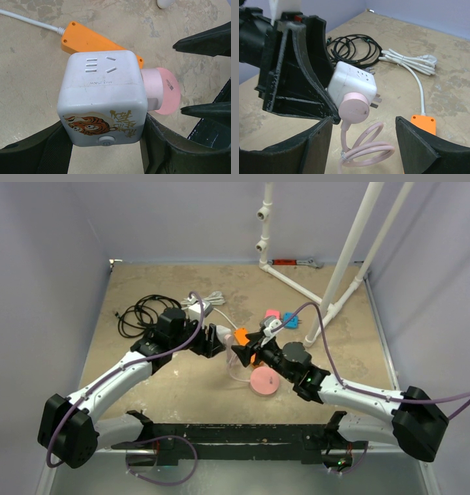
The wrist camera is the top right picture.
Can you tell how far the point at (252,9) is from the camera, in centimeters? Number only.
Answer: 18.3
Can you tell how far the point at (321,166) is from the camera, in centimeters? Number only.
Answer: 10.7
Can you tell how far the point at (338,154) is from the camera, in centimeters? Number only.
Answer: 34.0
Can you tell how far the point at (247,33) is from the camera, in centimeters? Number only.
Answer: 17.1
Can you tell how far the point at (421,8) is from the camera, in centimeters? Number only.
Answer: 59.5
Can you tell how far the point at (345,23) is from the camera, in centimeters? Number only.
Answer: 75.4
